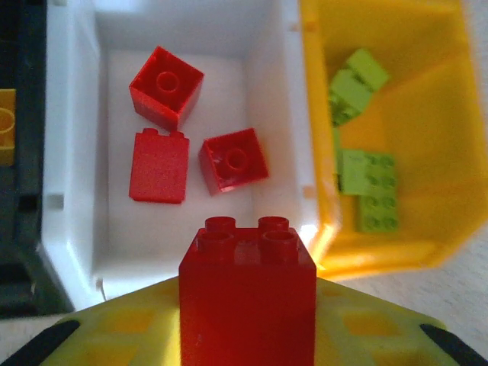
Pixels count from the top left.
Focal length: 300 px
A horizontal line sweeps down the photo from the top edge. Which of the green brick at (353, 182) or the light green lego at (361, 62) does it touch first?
the light green lego
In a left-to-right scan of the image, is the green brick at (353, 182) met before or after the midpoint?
after
